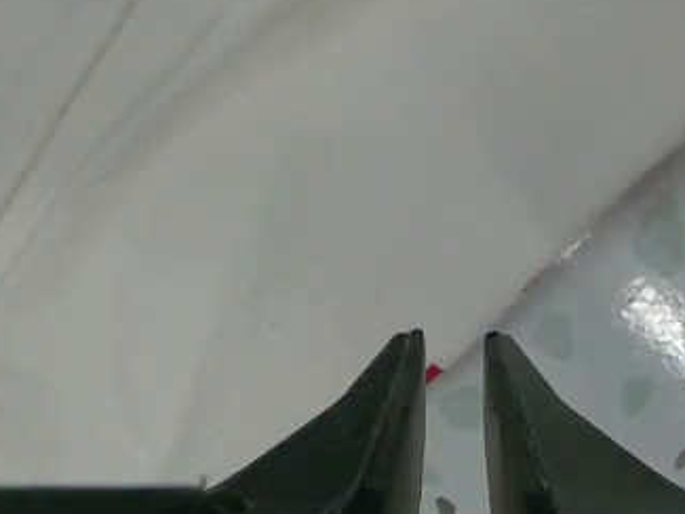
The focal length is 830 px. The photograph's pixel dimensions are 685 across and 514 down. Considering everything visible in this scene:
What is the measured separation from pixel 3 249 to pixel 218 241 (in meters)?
0.078

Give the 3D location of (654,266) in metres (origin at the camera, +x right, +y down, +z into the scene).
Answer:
(0.080, 0.002, 0.204)

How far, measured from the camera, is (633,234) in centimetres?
20.3

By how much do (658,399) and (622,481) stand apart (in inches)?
5.87

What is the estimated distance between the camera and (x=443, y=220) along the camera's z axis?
220mm

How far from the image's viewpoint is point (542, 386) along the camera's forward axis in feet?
0.378

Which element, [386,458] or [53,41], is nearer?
[386,458]

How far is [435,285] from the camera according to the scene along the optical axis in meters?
0.229

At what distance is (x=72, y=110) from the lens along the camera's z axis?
250mm

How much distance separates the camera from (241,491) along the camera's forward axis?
0.268ft

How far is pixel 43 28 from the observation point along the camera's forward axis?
24.3cm

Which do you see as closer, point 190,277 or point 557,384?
point 557,384

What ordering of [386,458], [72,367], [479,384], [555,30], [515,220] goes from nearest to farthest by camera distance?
[386,458], [555,30], [515,220], [479,384], [72,367]

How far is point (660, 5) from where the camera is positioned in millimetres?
180

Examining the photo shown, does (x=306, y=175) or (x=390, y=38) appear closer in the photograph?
(x=390, y=38)

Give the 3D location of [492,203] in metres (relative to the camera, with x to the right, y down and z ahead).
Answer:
(0.039, -0.014, 0.213)

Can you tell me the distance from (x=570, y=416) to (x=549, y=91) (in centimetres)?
11.4

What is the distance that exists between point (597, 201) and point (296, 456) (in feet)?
0.445

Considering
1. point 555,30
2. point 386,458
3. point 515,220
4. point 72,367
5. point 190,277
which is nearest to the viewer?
point 386,458

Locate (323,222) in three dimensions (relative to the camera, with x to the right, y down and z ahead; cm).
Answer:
(-0.5, -1.0, 23.4)

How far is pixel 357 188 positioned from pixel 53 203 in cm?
10.0

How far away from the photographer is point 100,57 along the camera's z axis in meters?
0.240

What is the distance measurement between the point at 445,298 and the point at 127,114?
0.104 m
